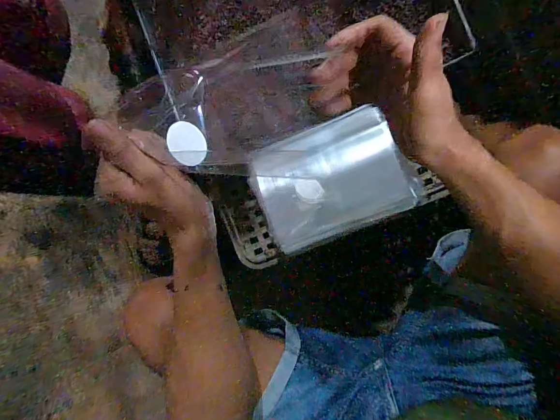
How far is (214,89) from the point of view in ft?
1.78

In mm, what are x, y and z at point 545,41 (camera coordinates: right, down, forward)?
(303, -192, 385)

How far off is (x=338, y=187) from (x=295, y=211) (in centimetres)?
7.3

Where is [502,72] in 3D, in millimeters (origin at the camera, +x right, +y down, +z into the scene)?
(290, -178, 438)

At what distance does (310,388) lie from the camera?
0.43 metres

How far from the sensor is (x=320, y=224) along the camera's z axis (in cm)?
51.0

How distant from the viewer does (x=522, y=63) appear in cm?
41.5

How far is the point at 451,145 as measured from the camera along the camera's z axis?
27.7 cm

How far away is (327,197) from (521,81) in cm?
28.4

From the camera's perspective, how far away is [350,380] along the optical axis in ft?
1.43

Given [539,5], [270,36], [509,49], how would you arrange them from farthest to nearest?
[270,36] → [509,49] → [539,5]

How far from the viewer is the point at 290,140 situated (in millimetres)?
530

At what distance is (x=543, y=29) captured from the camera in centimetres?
38.2

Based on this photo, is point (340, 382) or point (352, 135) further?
point (352, 135)

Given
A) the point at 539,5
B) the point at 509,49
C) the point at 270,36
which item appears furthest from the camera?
the point at 270,36

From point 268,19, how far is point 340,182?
29.1cm

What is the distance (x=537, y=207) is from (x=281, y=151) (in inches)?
13.13

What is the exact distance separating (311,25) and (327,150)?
0.687 ft

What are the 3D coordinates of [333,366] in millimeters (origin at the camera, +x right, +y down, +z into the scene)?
(71, 209, 450)

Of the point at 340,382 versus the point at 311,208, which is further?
the point at 311,208

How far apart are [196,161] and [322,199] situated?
26.0 cm

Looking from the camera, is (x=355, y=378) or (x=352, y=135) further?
(x=352, y=135)

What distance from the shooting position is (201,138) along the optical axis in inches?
11.23
